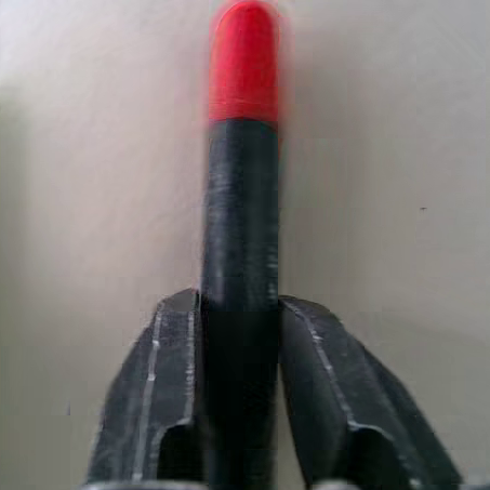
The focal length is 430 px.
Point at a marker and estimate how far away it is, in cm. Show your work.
Location: (241, 232)
Opposite edges: (204, 258), (277, 258)
Apparent size = 277 − 204 = 73 px
True size ≈ 1.6 cm
Distance from the camera = focal length × true size / apparent size = 430 × 1.6 / 73 = 9.4 cm
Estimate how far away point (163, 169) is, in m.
0.12
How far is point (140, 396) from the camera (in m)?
0.06
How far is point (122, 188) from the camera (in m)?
0.12
